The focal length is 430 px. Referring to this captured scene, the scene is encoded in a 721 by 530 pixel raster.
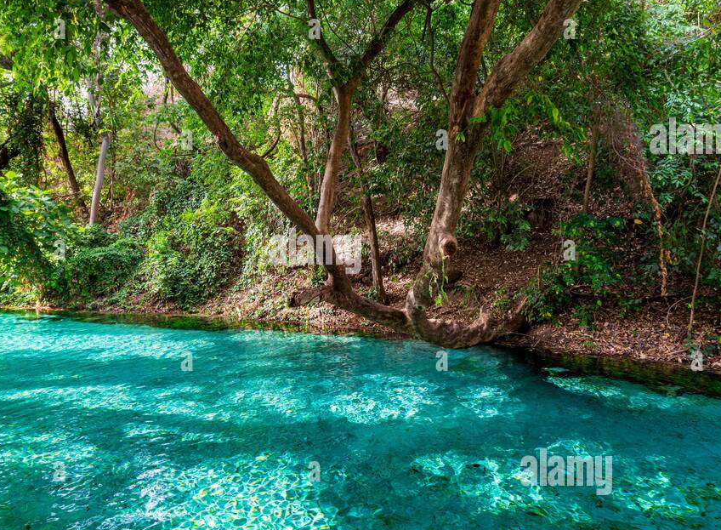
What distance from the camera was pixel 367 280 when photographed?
1038 cm

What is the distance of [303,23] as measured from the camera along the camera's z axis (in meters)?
7.51

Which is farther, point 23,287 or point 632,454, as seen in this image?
point 23,287

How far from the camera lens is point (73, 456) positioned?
3371 mm

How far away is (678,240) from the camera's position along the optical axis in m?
7.51

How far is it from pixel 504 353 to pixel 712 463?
11.9ft

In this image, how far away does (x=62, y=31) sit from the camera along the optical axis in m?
4.20

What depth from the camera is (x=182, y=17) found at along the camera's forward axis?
19.4ft

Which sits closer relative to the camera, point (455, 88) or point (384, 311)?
point (455, 88)

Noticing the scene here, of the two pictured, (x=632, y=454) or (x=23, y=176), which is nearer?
(x=632, y=454)

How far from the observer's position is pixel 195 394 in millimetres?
5166

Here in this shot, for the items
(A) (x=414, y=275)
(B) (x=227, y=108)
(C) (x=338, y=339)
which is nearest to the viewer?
(B) (x=227, y=108)

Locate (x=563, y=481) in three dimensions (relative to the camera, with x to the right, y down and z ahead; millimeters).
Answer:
(1522, 1675, 3410)

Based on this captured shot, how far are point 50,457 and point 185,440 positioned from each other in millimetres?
1106

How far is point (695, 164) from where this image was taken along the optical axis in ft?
25.6

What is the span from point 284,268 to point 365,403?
7408 millimetres

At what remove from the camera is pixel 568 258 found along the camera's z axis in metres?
8.11

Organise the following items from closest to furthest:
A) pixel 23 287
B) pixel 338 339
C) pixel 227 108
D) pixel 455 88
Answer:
pixel 455 88
pixel 227 108
pixel 338 339
pixel 23 287

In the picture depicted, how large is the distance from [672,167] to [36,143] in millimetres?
19550

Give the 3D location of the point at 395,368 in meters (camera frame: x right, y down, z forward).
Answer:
(0.48, 1.57, 6.47)

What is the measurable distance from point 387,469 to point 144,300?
1155cm

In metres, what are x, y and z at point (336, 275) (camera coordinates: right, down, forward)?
(-0.35, 0.15, 5.56)

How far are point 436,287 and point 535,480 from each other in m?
2.61
